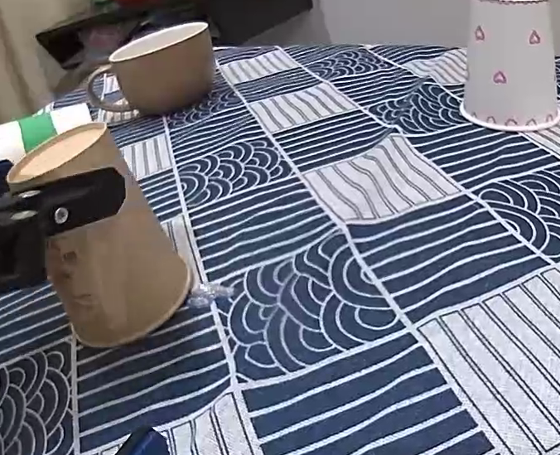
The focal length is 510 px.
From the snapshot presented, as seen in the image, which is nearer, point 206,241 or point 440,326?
point 440,326

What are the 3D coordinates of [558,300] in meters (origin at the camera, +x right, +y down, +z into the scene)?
(0.116, 0.029, 0.189)

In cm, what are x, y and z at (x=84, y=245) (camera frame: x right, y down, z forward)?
(-8.3, 0.6, 20.5)

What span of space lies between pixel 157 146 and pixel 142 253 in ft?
0.70

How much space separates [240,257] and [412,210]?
9.3cm

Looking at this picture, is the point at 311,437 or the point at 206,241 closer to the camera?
the point at 311,437

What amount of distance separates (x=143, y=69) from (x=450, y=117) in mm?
270

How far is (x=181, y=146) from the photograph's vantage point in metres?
0.40

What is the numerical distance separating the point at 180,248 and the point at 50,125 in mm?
185

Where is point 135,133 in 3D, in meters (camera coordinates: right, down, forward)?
(-0.136, -0.089, 0.458)

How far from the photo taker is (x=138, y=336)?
0.23 m

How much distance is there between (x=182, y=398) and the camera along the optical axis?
0.642 ft

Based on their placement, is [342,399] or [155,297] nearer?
[342,399]

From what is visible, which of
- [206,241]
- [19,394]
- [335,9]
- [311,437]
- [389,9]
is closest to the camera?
[311,437]

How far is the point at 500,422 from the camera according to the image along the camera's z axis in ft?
0.50

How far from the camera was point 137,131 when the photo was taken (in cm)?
46.2

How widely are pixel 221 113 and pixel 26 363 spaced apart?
27.4 centimetres

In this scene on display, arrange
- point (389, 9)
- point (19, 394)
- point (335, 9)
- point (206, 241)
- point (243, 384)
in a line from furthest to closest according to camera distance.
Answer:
point (335, 9) → point (389, 9) → point (206, 241) → point (19, 394) → point (243, 384)

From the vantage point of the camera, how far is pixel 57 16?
122.5 centimetres

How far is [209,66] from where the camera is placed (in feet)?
1.55

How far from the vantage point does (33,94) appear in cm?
121.9

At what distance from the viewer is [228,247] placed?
0.27 meters

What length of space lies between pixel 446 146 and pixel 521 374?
0.18 m
